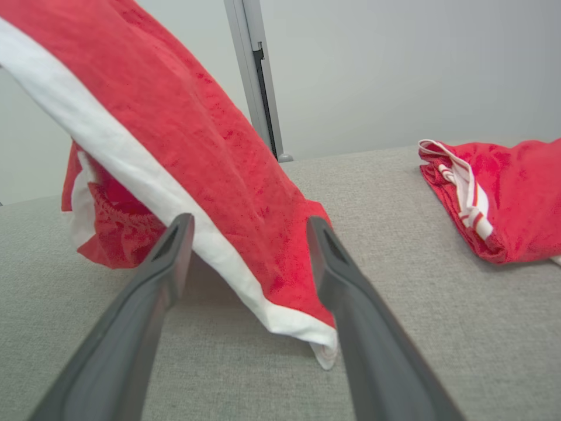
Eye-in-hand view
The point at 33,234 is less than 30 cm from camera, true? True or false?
false
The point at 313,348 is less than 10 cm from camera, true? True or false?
false
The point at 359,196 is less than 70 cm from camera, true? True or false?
true
